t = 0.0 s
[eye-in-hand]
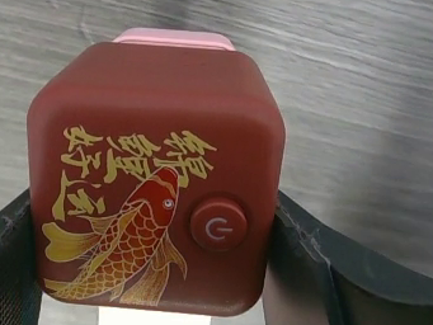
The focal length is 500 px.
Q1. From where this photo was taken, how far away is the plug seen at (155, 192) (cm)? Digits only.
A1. 10.6

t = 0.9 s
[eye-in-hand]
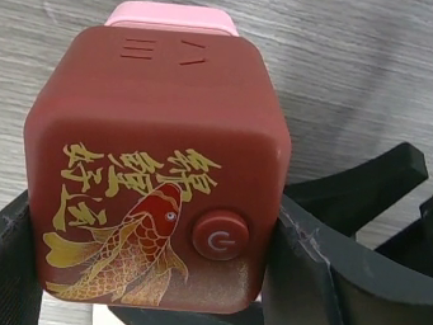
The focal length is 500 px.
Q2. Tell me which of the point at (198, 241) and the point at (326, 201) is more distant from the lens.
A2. point at (326, 201)

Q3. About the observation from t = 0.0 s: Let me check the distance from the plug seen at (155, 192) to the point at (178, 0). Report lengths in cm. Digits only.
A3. 12.3

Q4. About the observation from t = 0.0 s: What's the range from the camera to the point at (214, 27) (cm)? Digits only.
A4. 21.1

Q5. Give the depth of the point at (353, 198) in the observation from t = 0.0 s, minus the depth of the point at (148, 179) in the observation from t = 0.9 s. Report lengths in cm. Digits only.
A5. 14.9

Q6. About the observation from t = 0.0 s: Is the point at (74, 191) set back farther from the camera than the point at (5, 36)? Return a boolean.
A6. false

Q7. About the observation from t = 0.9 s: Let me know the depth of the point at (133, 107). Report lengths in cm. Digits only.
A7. 9.9

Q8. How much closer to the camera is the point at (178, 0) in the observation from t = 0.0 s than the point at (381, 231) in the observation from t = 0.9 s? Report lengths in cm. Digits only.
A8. 9.4

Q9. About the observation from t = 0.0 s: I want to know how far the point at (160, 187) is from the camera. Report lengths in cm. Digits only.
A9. 10.6

